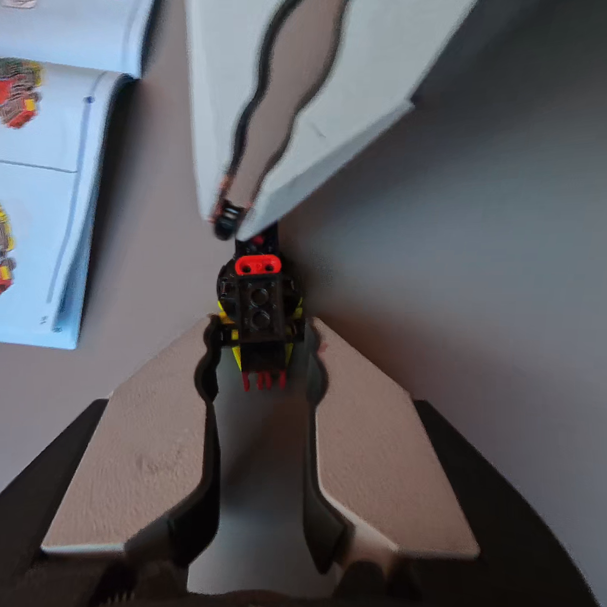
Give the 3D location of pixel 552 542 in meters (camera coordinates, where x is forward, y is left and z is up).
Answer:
(0.063, -0.040, -0.039)

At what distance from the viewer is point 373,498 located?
68mm

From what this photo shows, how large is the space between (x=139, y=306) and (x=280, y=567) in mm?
109

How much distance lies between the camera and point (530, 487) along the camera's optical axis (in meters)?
0.146

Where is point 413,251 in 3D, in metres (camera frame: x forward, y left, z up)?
(0.177, -0.045, 0.019)

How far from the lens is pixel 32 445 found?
4.97 inches

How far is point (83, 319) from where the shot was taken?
0.146m

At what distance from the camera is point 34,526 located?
57mm

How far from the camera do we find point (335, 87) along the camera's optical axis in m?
0.112

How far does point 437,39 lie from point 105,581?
0.131m

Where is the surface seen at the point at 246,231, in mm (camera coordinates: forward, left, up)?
(139, 21, 22)

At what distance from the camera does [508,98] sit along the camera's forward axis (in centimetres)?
21.4

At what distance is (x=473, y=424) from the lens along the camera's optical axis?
152 millimetres

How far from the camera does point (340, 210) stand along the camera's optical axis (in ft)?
0.591
